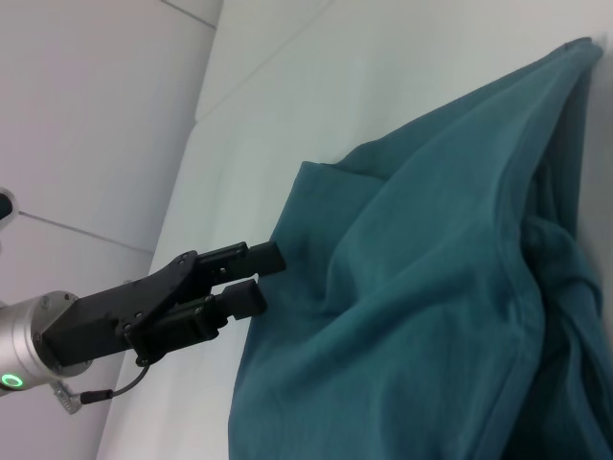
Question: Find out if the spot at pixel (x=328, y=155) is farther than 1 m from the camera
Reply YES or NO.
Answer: NO.

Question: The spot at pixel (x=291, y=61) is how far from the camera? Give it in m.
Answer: 0.621 m.

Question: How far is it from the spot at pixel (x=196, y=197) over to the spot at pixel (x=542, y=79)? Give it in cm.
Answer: 56.1 cm.

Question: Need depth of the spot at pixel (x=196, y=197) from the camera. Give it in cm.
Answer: 77.0 cm.

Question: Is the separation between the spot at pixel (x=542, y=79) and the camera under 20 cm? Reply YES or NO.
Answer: NO.

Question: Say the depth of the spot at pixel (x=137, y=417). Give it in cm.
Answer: 68.7 cm.

